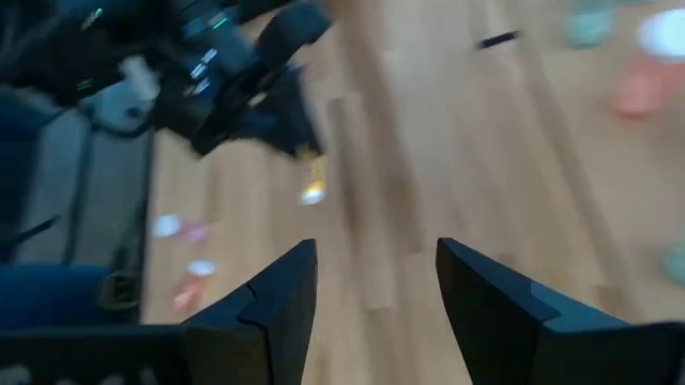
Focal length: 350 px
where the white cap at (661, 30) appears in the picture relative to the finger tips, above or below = above
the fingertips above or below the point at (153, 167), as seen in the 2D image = below
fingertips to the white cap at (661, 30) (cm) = 17.2
